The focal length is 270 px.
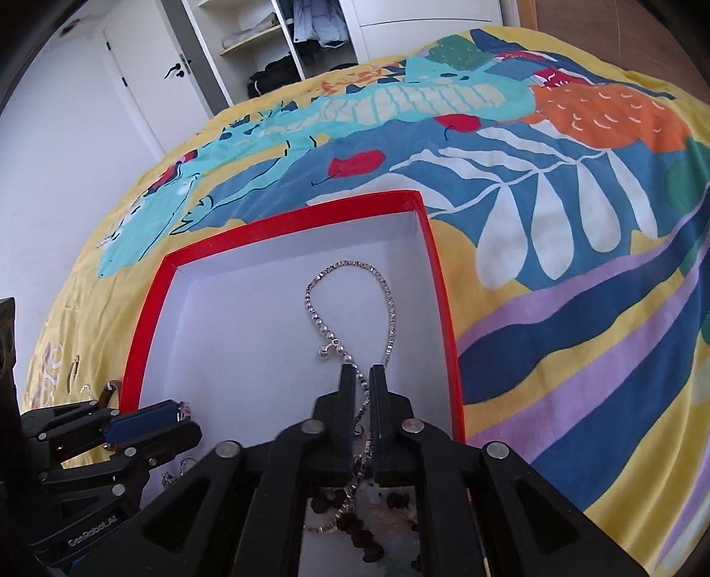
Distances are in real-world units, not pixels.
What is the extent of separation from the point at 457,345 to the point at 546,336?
4.7cm

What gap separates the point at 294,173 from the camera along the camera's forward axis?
10.86 inches

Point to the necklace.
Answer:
[351,302]

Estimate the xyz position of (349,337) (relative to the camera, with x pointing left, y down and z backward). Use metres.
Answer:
(0.007, 0.019, -0.150)

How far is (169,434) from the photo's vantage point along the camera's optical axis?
0.11 m

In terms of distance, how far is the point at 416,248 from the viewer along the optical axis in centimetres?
16.0

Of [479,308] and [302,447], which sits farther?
[479,308]

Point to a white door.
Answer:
(147,76)

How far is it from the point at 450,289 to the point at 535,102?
1.187 feet

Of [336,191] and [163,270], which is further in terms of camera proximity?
[336,191]

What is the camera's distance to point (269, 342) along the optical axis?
0.530 ft

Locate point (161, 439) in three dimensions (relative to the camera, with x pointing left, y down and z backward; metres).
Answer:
(0.105, 0.072, -0.102)

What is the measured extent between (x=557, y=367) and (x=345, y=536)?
5.06 inches

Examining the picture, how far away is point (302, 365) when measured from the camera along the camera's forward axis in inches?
5.84

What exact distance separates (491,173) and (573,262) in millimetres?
108

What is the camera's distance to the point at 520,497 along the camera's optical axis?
0.05m

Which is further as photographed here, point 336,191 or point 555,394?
point 336,191

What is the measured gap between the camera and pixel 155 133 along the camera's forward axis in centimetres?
142.7

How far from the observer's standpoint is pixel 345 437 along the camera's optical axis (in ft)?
0.25
